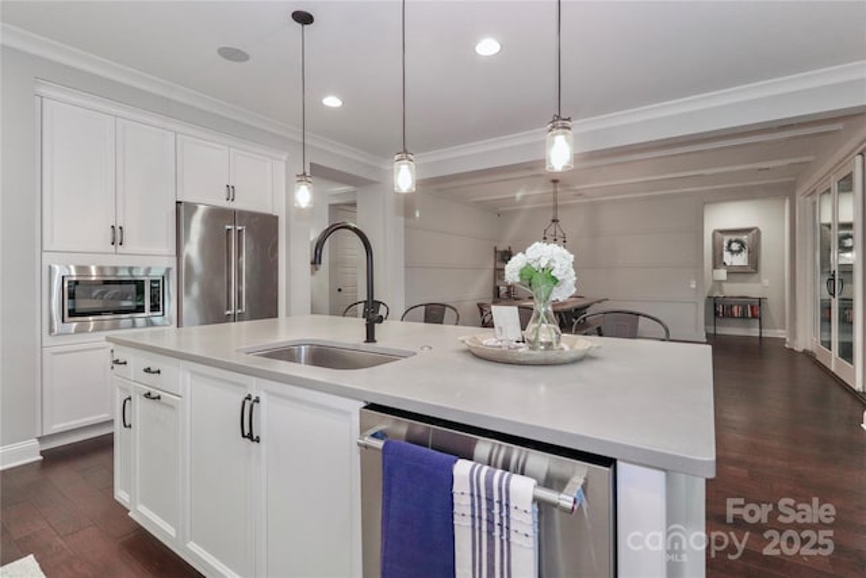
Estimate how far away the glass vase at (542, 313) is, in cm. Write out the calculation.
Endpoints: (542, 284), (542, 350)
Physical size: about 23.7 cm
Size in the image = 350 - 284 = 66 px
Focal length: about 420 px
Depth = focal length * physical size / size in the image = 420 * 23.7 / 66 = 150.8 cm
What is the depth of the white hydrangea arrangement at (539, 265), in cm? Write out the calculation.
Endpoints: (504, 272), (575, 272)
Physical size: about 24.6 cm
Size in the image = 575 - 504 = 71 px
Depth = focal length * physical size / size in the image = 420 * 24.6 / 71 = 145.5 cm
